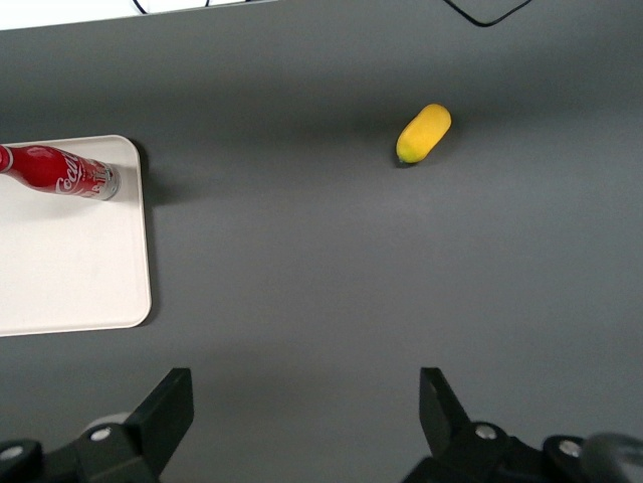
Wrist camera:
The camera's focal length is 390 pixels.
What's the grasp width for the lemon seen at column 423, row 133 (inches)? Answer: My estimate is 1.7 inches.
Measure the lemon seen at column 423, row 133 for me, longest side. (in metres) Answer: Roughly 0.087 metres.
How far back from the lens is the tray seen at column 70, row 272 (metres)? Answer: The camera is 0.545 metres from the tray seen at column 70, row 272.
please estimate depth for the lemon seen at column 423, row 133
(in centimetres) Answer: 48.5 centimetres from the camera.
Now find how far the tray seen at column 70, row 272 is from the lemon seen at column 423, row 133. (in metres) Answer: 0.520 metres
